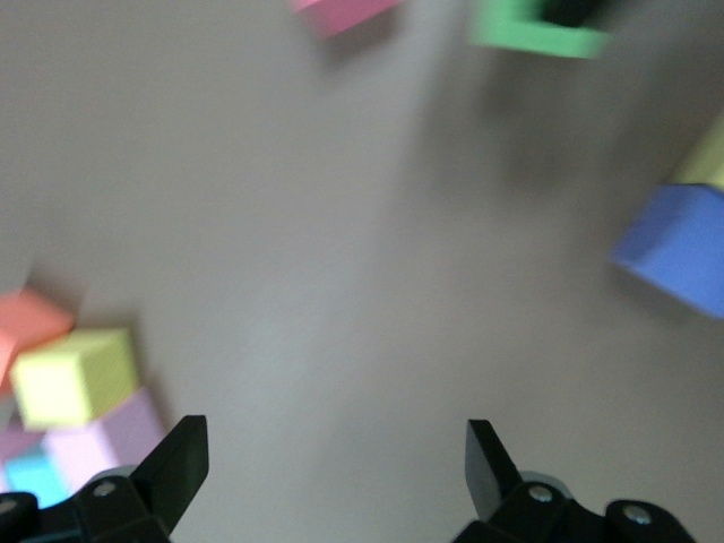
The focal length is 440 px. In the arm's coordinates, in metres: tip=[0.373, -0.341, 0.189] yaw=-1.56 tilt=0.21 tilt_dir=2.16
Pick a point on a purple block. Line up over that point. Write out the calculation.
Purple block: pixel (121, 438)
Where the gripper would land: (395, 304)
Gap right in the picture ≈ -0.234 m
Gap up in the picture ≈ -0.114 m
Picture right, in the arm's axes = (cos(yaw), sin(yaw)) = (cos(-1.56), sin(-1.56)) = (0.011, -1.000)
Picture up, in the arm's axes = (-sin(yaw), cos(yaw)) = (1.000, 0.011)
Move = gap right × picture right + gap up × picture up = -0.234 × (0.011, -1.000) + (-0.114) × (1.000, 0.011) = (-0.117, 0.233) m
New position = tip + move = (0.373, -0.341) + (-0.117, 0.233) = (0.256, -0.108) m
Distance to move = √((-0.117)² + 0.233²) = 0.261 m
Lined up to begin with (within 0.02 m)? 0.261 ≥ 0.02, so no
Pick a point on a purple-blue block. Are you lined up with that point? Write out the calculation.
Purple-blue block: pixel (672, 246)
Where the gripper would land: (395, 304)
Gap right in the picture ≈ 0.173 m
Gap up in the picture ≈ 0.055 m
Picture right, in the arm's axes = (cos(yaw), sin(yaw)) = (cos(-1.56), sin(-1.56)) = (0.011, -1.000)
Picture up, in the arm's axes = (-sin(yaw), cos(yaw)) = (1.000, 0.011)
Move = gap right × picture right + gap up × picture up = 0.173 × (0.011, -1.000) + 0.055 × (1.000, 0.011) = (0.057, -0.172) m
New position = tip + move = (0.373, -0.341) + (0.057, -0.172) = (0.430, -0.513) m
Distance to move = √(0.057² + (-0.172)²) = 0.181 m
Lined up (within 0.02 m)? 0.181 ≥ 0.02, so no
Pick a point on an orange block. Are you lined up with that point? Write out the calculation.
Orange block: pixel (31, 321)
Where the gripper would land: (395, 304)
Gap right in the picture ≈ -0.320 m
Gap up in the picture ≈ -0.017 m
Picture right, in the arm's axes = (cos(yaw), sin(yaw)) = (cos(-1.56), sin(-1.56)) = (0.011, -1.000)
Picture up, in the arm's axes = (-sin(yaw), cos(yaw)) = (1.000, 0.011)
Move = gap right × picture right + gap up × picture up = -0.320 × (0.011, -1.000) + (-0.017) × (1.000, 0.011) = (-0.021, 0.320) m
New position = tip + move = (0.373, -0.341) + (-0.021, 0.320) = (0.352, -0.021) m
Distance to move = √((-0.021)² + 0.320²) = 0.321 m
Lined up (within 0.02 m)? 0.321 ≥ 0.02, so no
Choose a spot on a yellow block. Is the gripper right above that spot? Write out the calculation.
Yellow block: pixel (69, 381)
Where the gripper would land: (395, 304)
Gap right in the picture ≈ -0.260 m
Gap up in the picture ≈ -0.056 m
Picture right, in the arm's axes = (cos(yaw), sin(yaw)) = (cos(-1.56), sin(-1.56)) = (0.011, -1.000)
Picture up, in the arm's axes = (-sin(yaw), cos(yaw)) = (1.000, 0.011)
Move = gap right × picture right + gap up × picture up = -0.260 × (0.011, -1.000) + (-0.056) × (1.000, 0.011) = (-0.059, 0.259) m
New position = tip + move = (0.373, -0.341) + (-0.059, 0.259) = (0.314, -0.082) m
Distance to move = √((-0.059)² + 0.259²) = 0.266 m
Lined up (within 0.02 m)? 0.266 ≥ 0.02, so no
